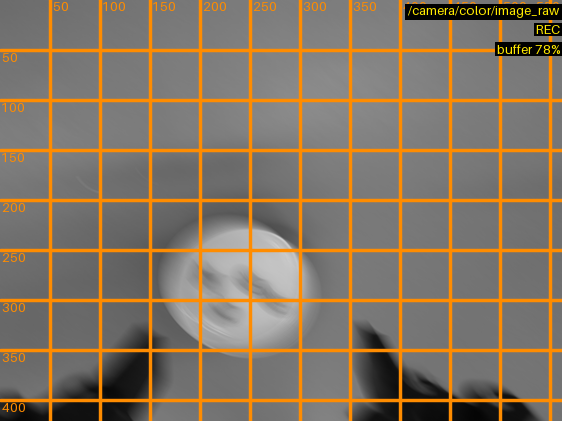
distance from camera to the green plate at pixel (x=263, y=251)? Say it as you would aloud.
Forty-eight centimetres.

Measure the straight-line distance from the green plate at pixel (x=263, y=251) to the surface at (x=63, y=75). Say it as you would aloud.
Thirty-four centimetres.

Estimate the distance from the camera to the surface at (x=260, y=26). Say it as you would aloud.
Forty-two centimetres.

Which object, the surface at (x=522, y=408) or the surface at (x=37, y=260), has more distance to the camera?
The surface at (x=37, y=260).

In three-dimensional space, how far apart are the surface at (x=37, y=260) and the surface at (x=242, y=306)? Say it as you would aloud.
Thirty centimetres.

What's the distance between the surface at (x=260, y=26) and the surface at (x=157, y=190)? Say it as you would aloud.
Twenty-five centimetres.

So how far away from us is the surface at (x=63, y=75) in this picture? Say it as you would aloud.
Forty-three centimetres.

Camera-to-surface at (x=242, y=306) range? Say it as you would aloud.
Fifty centimetres.

